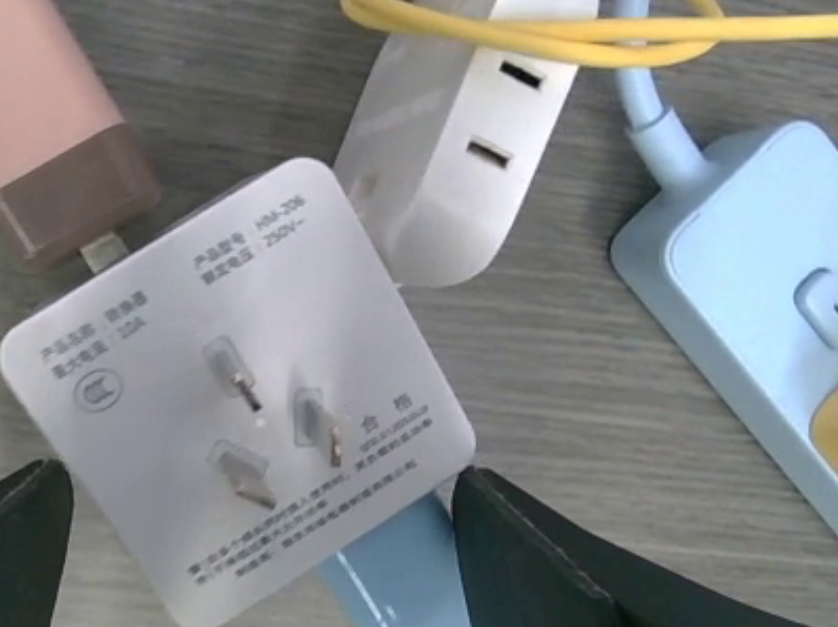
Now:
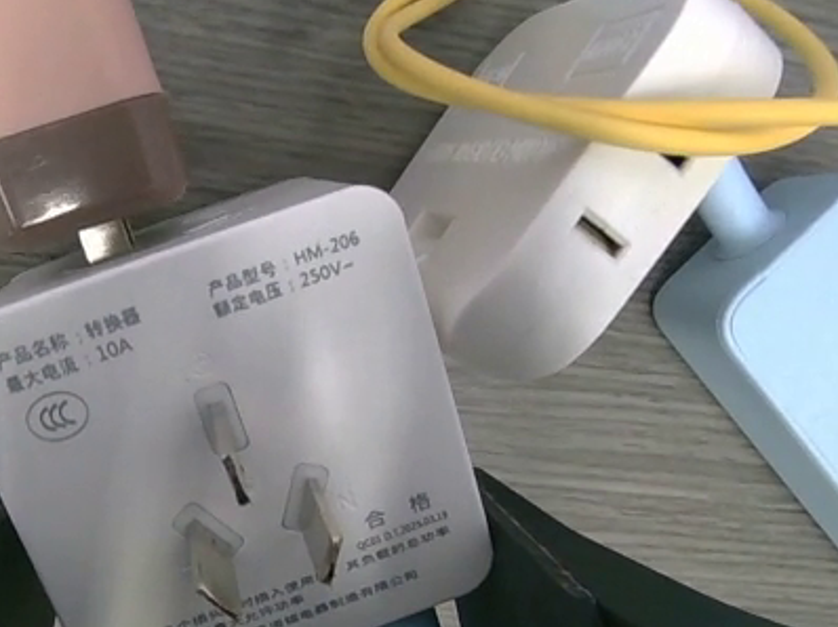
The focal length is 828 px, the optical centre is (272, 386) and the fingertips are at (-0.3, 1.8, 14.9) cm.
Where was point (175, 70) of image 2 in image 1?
[189, 43]
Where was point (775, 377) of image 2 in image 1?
[714, 305]
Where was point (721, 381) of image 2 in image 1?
[670, 315]
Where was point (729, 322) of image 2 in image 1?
[669, 256]
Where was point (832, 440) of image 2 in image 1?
[766, 362]
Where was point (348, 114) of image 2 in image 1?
[334, 80]
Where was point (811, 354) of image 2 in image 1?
[745, 284]
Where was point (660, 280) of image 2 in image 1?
[615, 229]
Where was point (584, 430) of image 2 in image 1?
[552, 364]
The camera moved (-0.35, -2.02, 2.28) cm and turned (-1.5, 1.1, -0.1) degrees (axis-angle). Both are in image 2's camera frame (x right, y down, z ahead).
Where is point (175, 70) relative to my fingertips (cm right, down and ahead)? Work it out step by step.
Match in image 1: (189, 43)
Lens distortion: small
Corrected for the turn = (189, 43) rotated by (1.5, -1.1, 0.1) degrees = (173, 16)
Parallax in y = 16 − 70 = -54 px
Pixels from centre = 16 − 386 = -370 px
Depth = (focal length × move down − pixels from centre × move ahead) ÷ parallax = (828 × (-2.02) − (-370) × 2.28) ÷ (-54) = (-1672.56 − (-843.6)) ÷ (-54) = -828.96 ÷ (-54) = 15.4 cm
Right of the camera = (x − centre x) × depth ÷ focal length = (175 − 272) × 15.4 ÷ 828 = -1.8 cm
Down from the camera = (y − centre y) × depth ÷ focal length = (70 − 386) × 15.4 ÷ 828 = -5.9 cm
Offset = (right, down, depth) − fingertips = (-1.8, -5.9, 15.4) − (-0.3, 1.8, 14.9) = (-1.5, -7.7, 0.5) cm
Between the fingers? no
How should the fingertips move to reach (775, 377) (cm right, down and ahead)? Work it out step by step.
Match in image 1: (714, 305)
Lens distortion: small
Corrected for the turn = (714, 305) rotated by (1.5, -1.1, 0.1) degrees = (695, 285)
Parallax in y = 285 − 377 = -92 px
Pixels from centre = 285 − 386 = -101 px
Depth = (focal length × move down − pixels from centre × move ahead) ÷ parallax = (828 × (-2.02) − (-101) × 2.28) ÷ (-92) = (-1672.56 − (-230.28)) ÷ (-92) = -1442.28 ÷ (-92) = 15.7 cm
Right of the camera ≈ 9.7 cm
Down from the camera ≈ -0.2 cm
Offset = (right, down, depth) − fingertips = (9.7, -0.2, 15.7) − (-0.3, 1.8, 14.9) = (10.0, -2.0, 0.8) cm
Between the fingers? no
